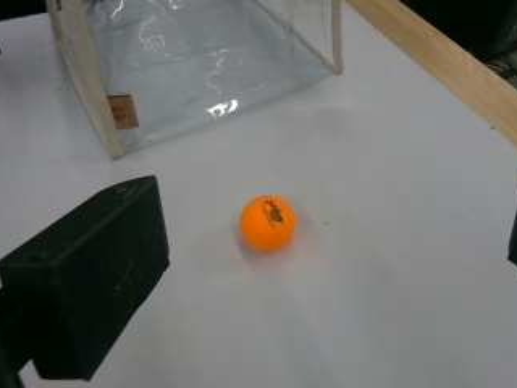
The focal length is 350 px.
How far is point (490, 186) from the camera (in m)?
0.307
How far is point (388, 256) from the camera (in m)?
0.266
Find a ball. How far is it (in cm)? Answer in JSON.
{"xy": [267, 223], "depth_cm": 23.8}
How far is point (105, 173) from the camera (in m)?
0.299
